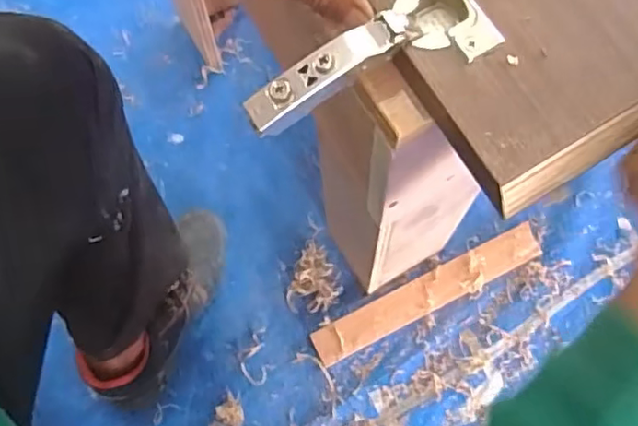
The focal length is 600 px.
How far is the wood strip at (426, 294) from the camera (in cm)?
89.0
